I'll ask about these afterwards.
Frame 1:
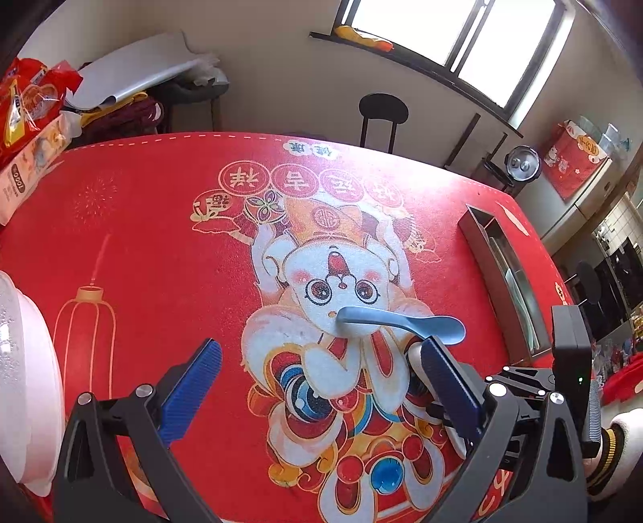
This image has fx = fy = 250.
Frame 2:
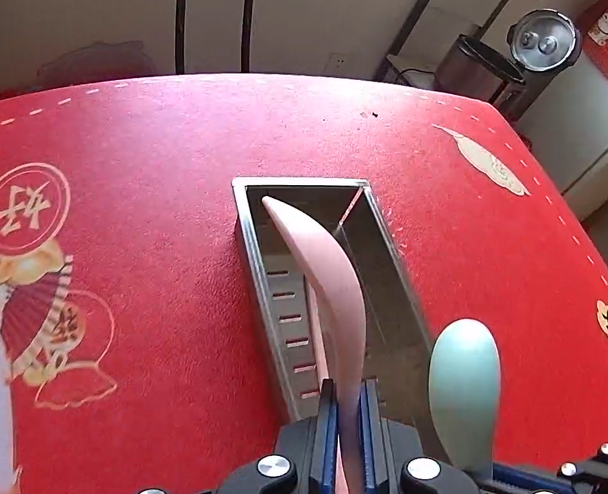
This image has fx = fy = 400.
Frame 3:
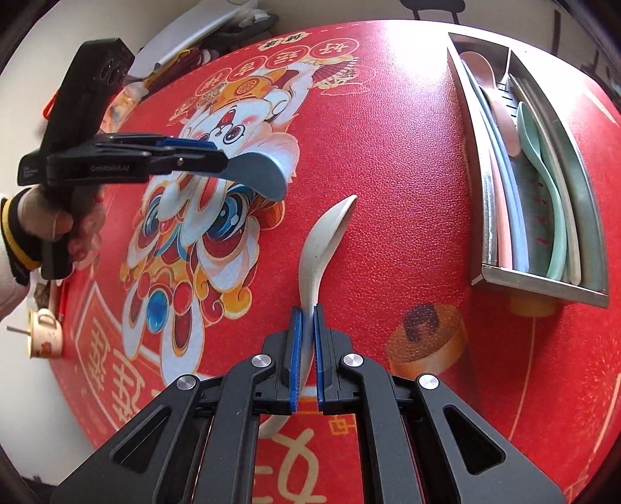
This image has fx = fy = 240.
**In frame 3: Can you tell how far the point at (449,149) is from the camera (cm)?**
14.1 centimeters.

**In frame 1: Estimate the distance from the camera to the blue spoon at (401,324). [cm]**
23.1 centimeters.

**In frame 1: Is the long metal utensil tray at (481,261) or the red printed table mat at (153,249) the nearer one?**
The red printed table mat.

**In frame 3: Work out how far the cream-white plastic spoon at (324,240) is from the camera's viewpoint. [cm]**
12.7 centimeters.

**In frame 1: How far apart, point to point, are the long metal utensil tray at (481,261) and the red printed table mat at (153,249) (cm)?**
45.8 centimeters.

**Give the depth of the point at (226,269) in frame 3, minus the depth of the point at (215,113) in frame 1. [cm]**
-65.9 centimeters.

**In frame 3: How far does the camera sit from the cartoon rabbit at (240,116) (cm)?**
23.5 centimeters.

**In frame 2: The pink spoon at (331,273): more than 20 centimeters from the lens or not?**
No.

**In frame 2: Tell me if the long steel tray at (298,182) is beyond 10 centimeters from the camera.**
Yes.

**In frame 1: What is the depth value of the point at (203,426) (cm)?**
15.1 centimeters.

